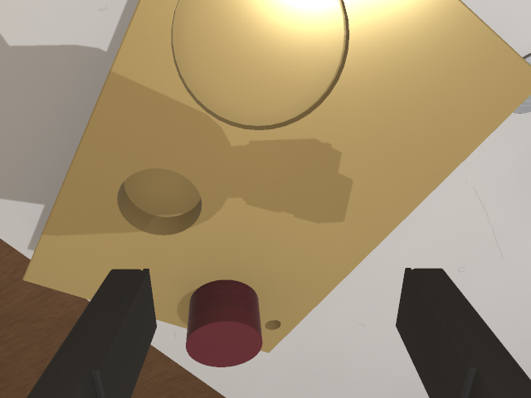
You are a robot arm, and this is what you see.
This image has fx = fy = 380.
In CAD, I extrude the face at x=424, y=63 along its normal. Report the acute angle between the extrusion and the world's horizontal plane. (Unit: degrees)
90 degrees.
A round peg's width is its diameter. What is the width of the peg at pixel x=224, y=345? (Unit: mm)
33 mm.
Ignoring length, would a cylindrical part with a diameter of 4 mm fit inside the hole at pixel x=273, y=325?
Yep.
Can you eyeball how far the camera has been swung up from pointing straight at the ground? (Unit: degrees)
35 degrees.
